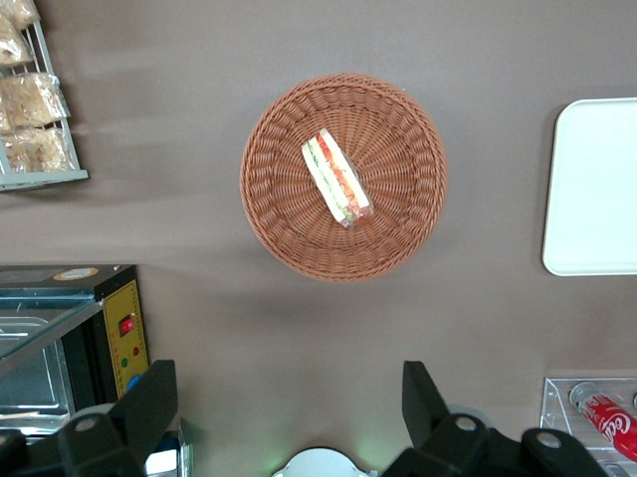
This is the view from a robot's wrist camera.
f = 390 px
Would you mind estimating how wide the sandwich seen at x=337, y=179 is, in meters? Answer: 0.052 meters
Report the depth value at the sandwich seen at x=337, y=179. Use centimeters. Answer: 50.3 centimeters
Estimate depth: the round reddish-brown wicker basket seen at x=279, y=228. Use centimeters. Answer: 59.9 centimeters
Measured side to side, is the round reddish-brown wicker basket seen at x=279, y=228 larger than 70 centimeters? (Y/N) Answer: N
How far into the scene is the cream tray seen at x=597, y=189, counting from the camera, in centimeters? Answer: 58.5 centimeters
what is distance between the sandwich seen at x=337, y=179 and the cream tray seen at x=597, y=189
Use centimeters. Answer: 40.8 centimeters
